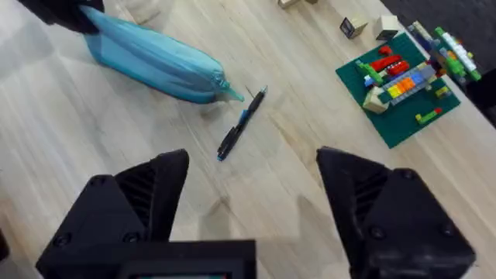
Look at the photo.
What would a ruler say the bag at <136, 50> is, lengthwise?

22.9 cm

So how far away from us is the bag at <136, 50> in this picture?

39.2 cm

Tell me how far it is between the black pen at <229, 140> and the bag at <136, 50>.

18.4 cm

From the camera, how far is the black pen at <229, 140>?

44.1 cm

